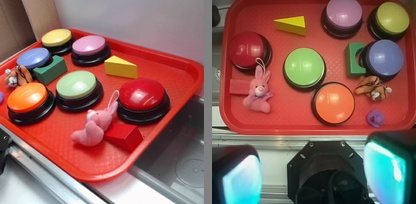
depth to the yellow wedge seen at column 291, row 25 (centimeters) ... 26.4
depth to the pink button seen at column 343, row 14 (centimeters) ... 26.3
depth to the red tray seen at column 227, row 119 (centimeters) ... 27.0
